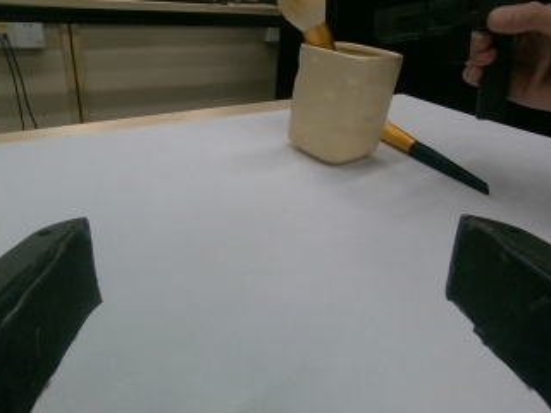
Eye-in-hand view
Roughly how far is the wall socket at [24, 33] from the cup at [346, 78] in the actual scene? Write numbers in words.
One hundred twenty-seven centimetres
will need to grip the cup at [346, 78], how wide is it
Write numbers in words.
Ten centimetres
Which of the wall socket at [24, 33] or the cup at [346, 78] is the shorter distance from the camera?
The cup
